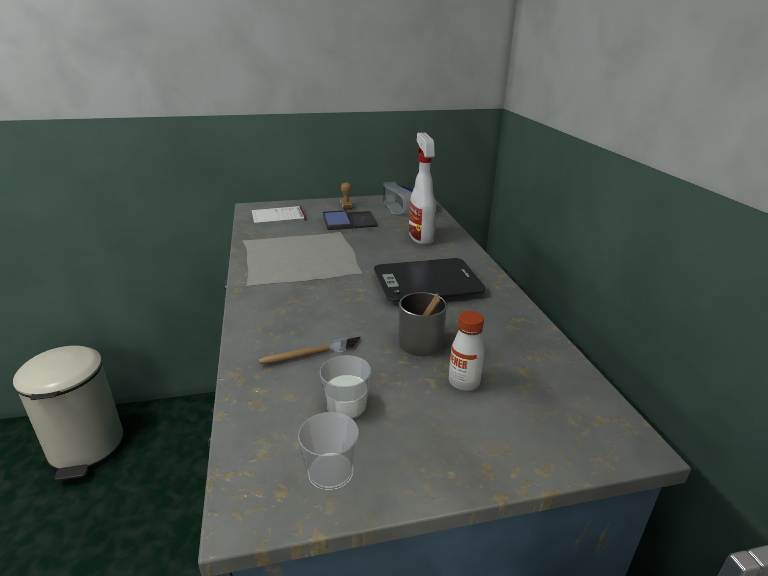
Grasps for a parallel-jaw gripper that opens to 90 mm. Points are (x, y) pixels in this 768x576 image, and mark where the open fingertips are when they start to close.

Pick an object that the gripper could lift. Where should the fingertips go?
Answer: [[450, 333], [488, 338]]

